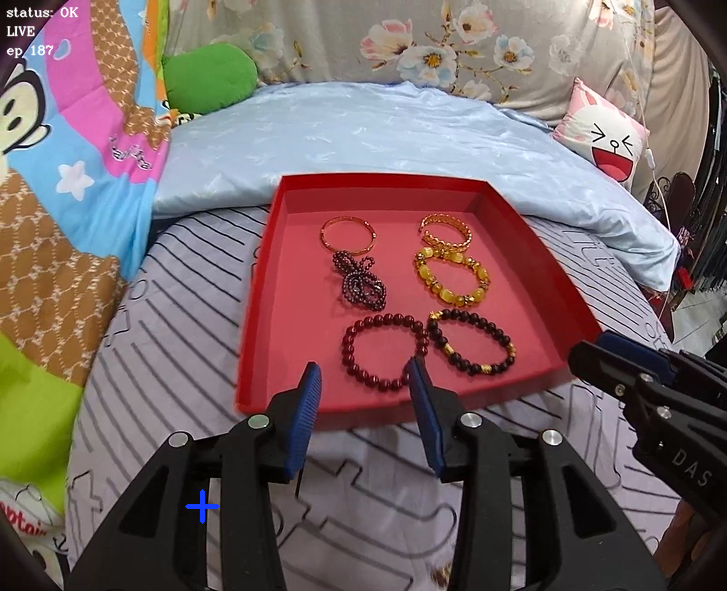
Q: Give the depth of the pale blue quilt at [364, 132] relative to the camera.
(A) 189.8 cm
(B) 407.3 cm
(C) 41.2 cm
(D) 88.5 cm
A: C
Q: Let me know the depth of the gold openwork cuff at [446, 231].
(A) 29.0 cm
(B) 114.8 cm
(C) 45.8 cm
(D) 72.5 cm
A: A
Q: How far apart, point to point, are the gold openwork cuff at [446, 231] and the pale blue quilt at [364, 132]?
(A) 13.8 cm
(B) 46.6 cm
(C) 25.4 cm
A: C
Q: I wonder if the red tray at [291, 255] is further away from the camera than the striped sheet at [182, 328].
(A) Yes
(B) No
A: A
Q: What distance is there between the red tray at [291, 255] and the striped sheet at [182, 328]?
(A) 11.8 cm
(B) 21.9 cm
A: A
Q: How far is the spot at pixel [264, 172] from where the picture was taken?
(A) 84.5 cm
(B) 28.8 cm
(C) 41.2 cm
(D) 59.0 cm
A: B
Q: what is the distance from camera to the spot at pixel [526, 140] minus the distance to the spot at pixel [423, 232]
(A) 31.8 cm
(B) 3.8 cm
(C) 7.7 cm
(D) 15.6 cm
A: A
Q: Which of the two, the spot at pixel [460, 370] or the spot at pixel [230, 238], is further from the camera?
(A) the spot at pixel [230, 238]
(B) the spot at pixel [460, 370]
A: A
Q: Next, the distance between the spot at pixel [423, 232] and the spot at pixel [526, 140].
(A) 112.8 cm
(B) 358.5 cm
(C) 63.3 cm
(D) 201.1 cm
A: C
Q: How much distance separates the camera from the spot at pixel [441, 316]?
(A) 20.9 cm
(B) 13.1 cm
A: A
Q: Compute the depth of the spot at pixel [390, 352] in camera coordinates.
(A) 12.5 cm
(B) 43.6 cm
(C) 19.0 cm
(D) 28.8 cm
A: C
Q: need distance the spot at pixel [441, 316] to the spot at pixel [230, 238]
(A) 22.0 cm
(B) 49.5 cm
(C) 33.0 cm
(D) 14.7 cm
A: A
